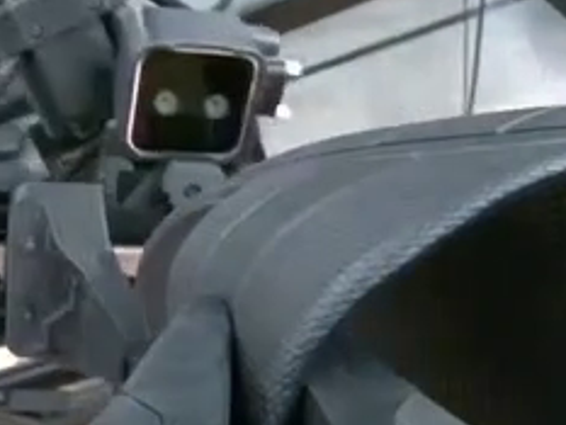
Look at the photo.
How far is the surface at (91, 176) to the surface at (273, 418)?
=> approx. 18.8 cm
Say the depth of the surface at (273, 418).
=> approx. 8.4 cm
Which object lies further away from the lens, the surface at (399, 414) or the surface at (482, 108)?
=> the surface at (482, 108)
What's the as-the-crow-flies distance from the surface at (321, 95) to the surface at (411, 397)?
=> approx. 242.8 cm
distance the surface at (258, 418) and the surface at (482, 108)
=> approx. 221.3 cm
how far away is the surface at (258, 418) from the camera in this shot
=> approx. 8.4 cm
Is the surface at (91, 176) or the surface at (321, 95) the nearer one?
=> the surface at (91, 176)
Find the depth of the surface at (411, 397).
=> approx. 7.8 cm
